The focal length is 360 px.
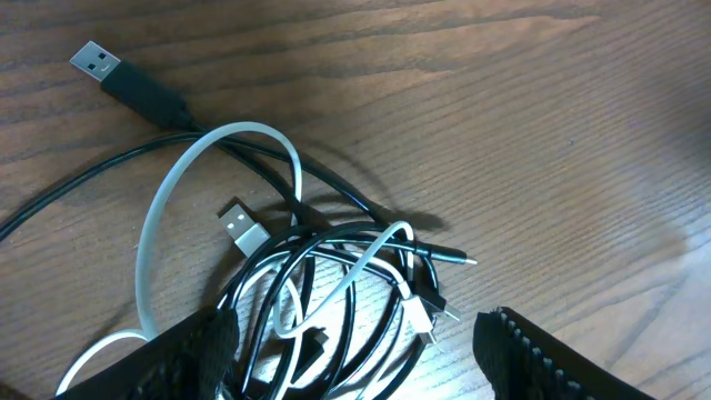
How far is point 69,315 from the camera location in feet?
0.500

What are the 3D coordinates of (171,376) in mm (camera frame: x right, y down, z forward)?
(-37, 35, 71)

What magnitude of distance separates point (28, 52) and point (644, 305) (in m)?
0.360

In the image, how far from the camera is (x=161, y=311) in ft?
0.531

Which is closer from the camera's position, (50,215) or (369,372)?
(50,215)

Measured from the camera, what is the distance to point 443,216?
194 millimetres

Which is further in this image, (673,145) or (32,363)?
(673,145)

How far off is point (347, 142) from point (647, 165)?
0.647ft

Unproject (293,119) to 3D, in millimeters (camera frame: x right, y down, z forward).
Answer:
(-30, -38, 169)

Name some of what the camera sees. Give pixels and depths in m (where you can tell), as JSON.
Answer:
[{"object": "dark brown wooden table", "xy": [578, 132], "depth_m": 0.212}, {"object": "flat silver USB plug", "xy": [240, 226], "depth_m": 0.164}, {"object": "black-bodied USB plug", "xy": [111, 68], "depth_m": 0.139}, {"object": "white cable", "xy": [161, 198]}]

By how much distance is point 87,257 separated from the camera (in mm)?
152

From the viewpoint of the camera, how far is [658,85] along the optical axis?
225mm

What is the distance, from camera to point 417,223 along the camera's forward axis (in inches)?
7.50

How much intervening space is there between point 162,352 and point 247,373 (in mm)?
108

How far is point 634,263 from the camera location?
0.767 ft

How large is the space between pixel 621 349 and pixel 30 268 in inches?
13.01

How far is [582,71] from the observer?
0.209 m

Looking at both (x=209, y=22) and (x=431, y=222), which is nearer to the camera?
(x=209, y=22)
